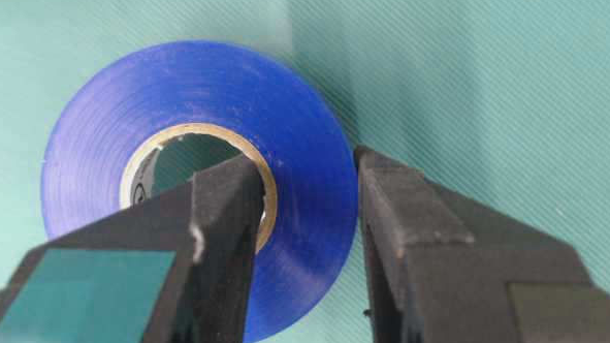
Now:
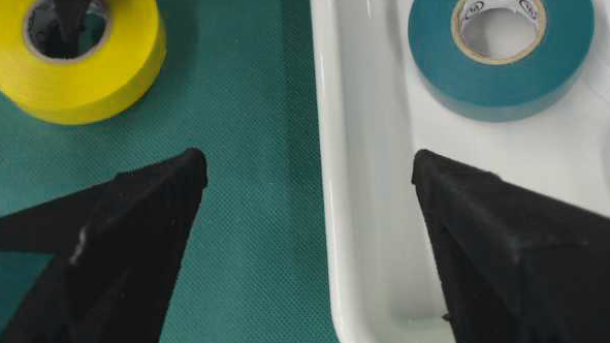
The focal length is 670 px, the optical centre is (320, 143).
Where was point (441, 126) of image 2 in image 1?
out of view
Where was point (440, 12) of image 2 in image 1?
out of view
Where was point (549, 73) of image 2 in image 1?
out of view
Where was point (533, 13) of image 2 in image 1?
out of view
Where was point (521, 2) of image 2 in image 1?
out of view
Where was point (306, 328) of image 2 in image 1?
out of view
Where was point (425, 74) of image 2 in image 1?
out of view
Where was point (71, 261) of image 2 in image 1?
on the gripper
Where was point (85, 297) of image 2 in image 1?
on the gripper
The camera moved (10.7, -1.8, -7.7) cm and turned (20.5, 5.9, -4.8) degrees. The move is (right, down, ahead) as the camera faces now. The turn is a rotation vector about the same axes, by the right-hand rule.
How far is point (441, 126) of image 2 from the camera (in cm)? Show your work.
Same point in image 1: out of view, so can't triangulate
Depth ~ 28.5 cm
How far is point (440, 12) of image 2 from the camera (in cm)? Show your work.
Same point in image 1: out of view, so can't triangulate
Depth ~ 28.1 cm
